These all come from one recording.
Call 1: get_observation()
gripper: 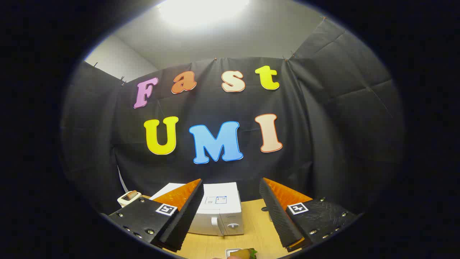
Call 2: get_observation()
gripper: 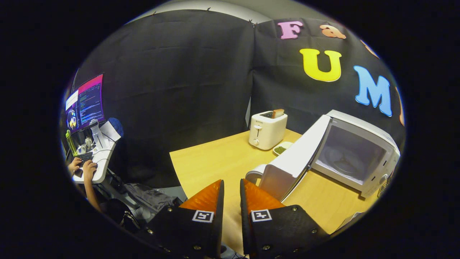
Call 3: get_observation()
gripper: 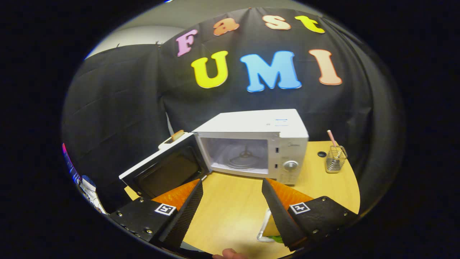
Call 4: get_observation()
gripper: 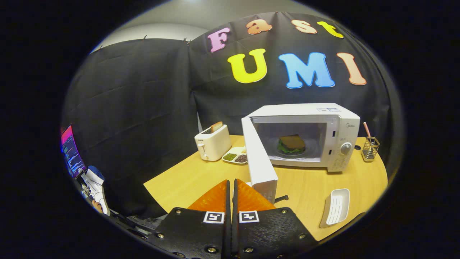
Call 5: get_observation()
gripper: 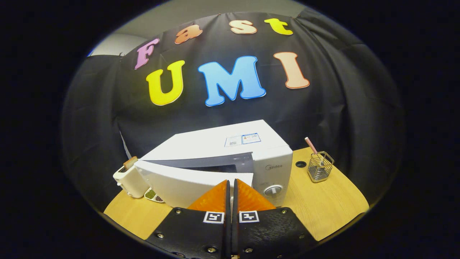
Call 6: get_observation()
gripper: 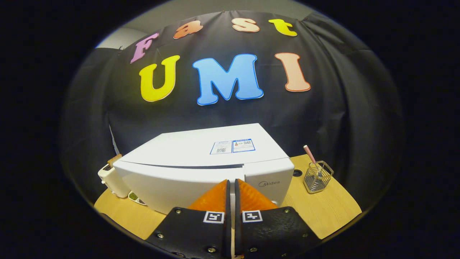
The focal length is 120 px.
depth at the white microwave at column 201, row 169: 16.3 cm
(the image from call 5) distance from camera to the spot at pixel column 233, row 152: 21.7 cm
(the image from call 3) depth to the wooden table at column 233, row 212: 30.9 cm
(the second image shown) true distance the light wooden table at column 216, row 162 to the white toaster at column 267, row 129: 27.4 cm
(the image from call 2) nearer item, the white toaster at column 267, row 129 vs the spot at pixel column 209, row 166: The spot at pixel column 209, row 166
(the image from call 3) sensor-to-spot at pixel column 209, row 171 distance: 52.4 cm
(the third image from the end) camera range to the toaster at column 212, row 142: 59.6 cm
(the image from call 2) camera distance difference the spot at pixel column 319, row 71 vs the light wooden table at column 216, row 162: 7.3 cm
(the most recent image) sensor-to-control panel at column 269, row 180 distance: 14.9 cm
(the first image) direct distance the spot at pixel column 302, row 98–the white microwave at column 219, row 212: 94.0 cm
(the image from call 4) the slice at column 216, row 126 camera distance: 67.7 cm
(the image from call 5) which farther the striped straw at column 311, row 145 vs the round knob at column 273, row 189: The striped straw
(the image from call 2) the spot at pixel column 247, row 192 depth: 10.9 cm
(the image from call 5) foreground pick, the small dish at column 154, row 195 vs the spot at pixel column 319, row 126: The small dish at column 154, row 195
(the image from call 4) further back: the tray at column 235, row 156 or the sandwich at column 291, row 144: The tray
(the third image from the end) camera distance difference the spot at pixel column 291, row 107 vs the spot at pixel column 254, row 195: 36.3 cm
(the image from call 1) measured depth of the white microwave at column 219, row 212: 31.4 cm
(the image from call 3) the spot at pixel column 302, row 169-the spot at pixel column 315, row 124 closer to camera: The spot at pixel column 302, row 169
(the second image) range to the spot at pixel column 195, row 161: 44.8 cm
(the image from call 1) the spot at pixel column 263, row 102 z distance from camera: 82.0 cm
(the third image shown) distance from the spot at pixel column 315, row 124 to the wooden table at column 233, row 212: 70.9 cm
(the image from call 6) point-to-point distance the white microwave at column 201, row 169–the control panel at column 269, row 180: 10.0 cm
